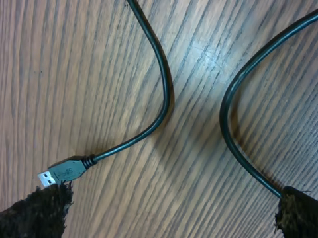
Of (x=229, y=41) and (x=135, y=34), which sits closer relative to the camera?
(x=229, y=41)

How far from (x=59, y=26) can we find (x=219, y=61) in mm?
126

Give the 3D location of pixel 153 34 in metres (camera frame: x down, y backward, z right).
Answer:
(-0.056, -0.143, -0.003)

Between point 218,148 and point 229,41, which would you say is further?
point 218,148

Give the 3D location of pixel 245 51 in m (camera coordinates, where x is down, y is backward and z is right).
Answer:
(-0.040, -0.122, 0.051)

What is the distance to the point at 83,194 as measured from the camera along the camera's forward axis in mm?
209

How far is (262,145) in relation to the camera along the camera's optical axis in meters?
0.132

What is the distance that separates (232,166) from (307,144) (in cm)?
4.8

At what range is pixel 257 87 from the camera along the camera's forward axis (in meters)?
0.125

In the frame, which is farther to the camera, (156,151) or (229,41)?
(156,151)

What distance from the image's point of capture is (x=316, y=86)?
0.112m

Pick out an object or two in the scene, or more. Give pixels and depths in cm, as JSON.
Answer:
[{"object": "USB plug", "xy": [61, 172], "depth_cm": 16.4}]

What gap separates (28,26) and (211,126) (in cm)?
16.8

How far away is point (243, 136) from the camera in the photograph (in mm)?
135

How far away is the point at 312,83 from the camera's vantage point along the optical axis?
0.369ft

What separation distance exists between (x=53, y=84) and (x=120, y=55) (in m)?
0.070

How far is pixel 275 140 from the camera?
0.420 feet

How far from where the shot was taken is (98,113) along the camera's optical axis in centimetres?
17.8
